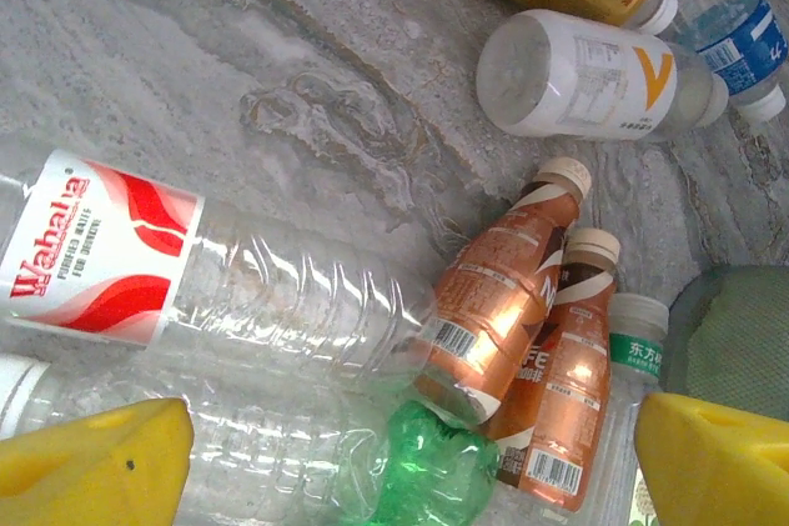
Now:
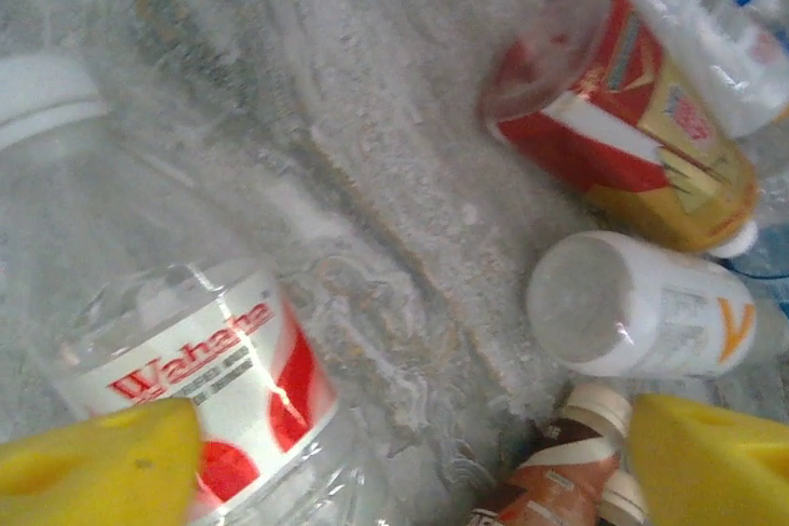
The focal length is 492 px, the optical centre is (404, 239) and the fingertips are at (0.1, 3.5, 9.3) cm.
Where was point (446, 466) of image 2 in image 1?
[438, 239]
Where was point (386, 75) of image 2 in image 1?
out of view
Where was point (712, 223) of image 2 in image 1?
out of view
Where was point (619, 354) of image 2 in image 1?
[549, 102]
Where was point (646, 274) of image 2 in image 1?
[558, 29]
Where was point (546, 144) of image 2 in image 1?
out of view
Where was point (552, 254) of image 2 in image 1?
[489, 44]
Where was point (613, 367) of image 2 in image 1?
[549, 116]
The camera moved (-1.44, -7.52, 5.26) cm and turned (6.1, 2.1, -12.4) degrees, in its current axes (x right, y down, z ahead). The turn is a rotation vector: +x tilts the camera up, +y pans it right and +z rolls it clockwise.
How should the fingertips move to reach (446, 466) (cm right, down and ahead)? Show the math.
Match in image 1: (438, 239)
Lens distortion: small
Corrected for the turn = (438, 239) rotated by (-6.1, -2.1, 12.4) degrees = (414, 297)
Disparity in y = 297 - 466 = -169 px
Pixels from centre = 297 - 239 = 58 px
Depth = (focal length × move down - pixels from centre × move ahead) / disparity = (492 × (-7.52) - 58 × 5.26) / (-169) = (-3699.84 - 305.08) / (-169) = -4004.92 / (-169) = 23.7 cm
Right of the camera = (x - centre x) × depth / focal length = (446 - 404) × 23.7 / 492 = 2.0 cm
Down from the camera = (y - centre y) × depth / focal length = (466 - 239) × 23.7 / 492 = 10.9 cm
Offset = (right, down, depth) - fingertips = (2.0, 10.9, 23.7) - (0.1, 3.5, 9.3) = (1.9, 7.4, 14.4) cm
Between the fingers? no
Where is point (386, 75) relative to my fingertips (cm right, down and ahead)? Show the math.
Match in image 1: out of view, so can't triangulate
Depth ≈ 21.5 cm
Right of the camera = (x - centre x) × depth / focal length = (386 - 404) × 21.5 / 492 = -0.8 cm
Down from the camera = (y - centre y) × depth / focal length = (75 - 239) × 21.5 / 492 = -7.2 cm
Offset = (right, down, depth) - fingertips = (-0.8, -7.2, 21.5) - (0.1, 3.5, 9.3) = (-0.9, -10.7, 12.2) cm
Between the fingers? no
